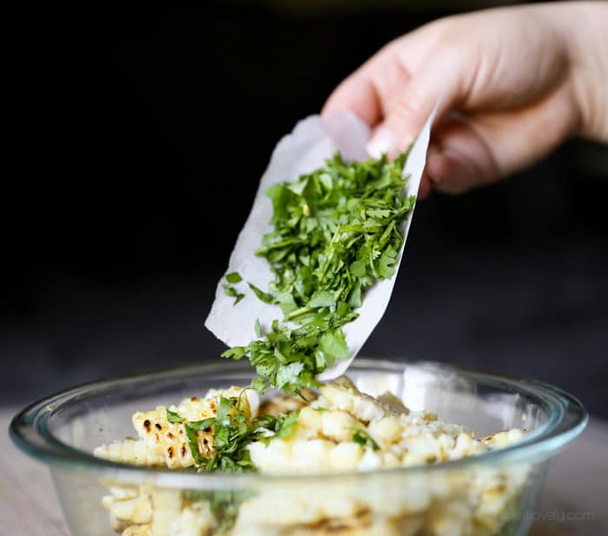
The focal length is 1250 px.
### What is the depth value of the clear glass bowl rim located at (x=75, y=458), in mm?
466 mm

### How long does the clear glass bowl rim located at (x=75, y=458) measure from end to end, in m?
0.225 m

